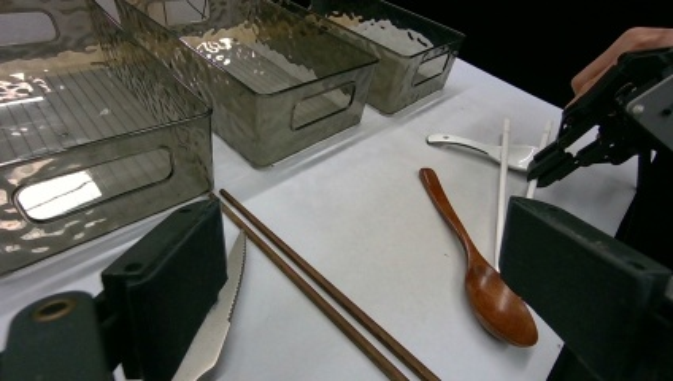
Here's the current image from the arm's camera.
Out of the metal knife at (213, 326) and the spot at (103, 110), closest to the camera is the metal knife at (213, 326).
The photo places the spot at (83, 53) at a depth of 376mm.
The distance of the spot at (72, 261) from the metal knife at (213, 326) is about 107mm.
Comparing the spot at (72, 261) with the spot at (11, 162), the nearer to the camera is the spot at (11, 162).
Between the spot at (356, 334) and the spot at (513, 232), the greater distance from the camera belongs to the spot at (356, 334).
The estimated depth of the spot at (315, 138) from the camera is 347mm.
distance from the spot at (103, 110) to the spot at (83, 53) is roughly 100mm
